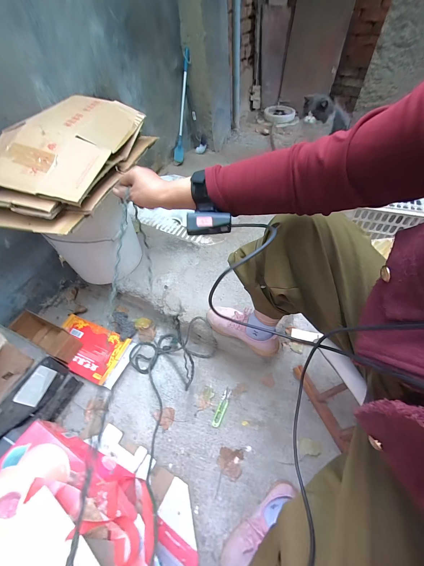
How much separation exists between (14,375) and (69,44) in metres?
1.124

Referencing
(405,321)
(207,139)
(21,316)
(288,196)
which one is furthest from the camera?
(207,139)

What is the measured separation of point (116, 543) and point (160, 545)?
172 millimetres

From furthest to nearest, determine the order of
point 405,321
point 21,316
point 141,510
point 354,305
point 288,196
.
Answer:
point 21,316 > point 141,510 > point 354,305 > point 288,196 > point 405,321

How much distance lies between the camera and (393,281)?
0.237 metres

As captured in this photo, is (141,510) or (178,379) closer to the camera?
(141,510)

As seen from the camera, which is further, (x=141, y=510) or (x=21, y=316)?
(x=21, y=316)

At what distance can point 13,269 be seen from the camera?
2.944ft

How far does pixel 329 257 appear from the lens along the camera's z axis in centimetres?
41.1

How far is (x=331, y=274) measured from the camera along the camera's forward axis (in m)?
0.420

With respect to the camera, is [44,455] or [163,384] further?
[163,384]

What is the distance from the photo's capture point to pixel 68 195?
20.49 inches

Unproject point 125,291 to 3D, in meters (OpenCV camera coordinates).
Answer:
(-0.335, 0.034, 0.920)

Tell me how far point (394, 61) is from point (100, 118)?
119.0 cm

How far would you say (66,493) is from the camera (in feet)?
1.562

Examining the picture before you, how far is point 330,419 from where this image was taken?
709mm

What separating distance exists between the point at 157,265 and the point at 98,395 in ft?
1.639

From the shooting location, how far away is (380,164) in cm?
21.7

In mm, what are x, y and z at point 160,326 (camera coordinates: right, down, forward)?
(-200, 168, 930)

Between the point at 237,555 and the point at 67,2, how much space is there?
5.549 ft

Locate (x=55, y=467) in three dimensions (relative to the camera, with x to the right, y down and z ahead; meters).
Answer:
(-0.342, 0.404, 0.522)

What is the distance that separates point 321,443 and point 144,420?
1.759 feet

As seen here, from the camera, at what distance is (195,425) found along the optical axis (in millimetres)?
736
